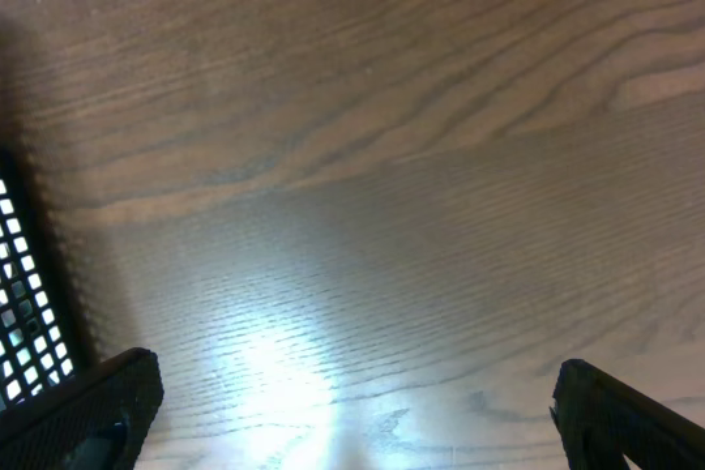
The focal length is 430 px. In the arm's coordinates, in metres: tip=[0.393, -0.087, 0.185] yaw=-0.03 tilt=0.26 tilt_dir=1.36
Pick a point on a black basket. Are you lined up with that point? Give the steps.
Black basket: at (13, 324)
Going straight down, the gripper lands at: (342, 234)
Error right in the image ≈ -0.189 m
Error up in the image ≈ -0.043 m
Image right, in the arm's axes = (cos(yaw), sin(yaw)) = (cos(-0.03), sin(-0.03)) = (1.000, -0.030)
Image up, in the arm's axes = (-sin(yaw), cos(yaw)) = (0.030, 1.000)
Move = error right × image right + error up × image up = -0.189 × (1.000, -0.030) + (-0.043) × (0.030, 1.000) = (-0.190, -0.037) m
New position = tip + move = (0.393, -0.087) + (-0.190, -0.037) = (0.203, -0.124) m
Distance to move = √((-0.190)² + (-0.037)²) = 0.194 m
Lined up (within 0.02 m)? 0.194 ≥ 0.02, so no
